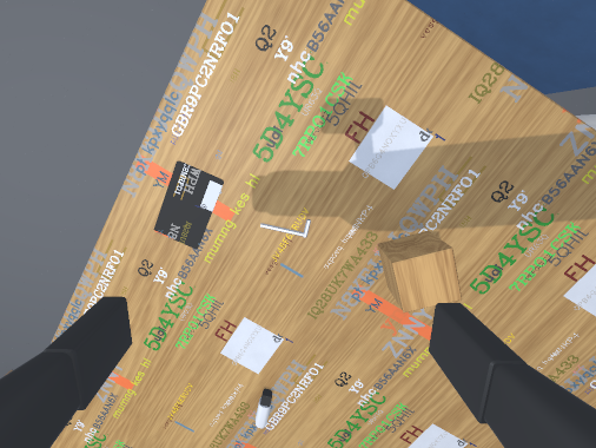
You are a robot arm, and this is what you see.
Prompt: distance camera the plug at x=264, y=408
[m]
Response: I'd estimate 0.383 m.

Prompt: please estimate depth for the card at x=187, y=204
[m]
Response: Its depth is about 0.325 m.

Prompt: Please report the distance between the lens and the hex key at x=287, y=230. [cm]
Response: Estimated at 33.3 cm.

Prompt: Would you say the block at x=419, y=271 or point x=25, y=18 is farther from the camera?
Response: Point x=25, y=18 is further.

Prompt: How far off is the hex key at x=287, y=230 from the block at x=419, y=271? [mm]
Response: 132 mm or so.

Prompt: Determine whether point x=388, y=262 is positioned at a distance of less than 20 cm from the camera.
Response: No.

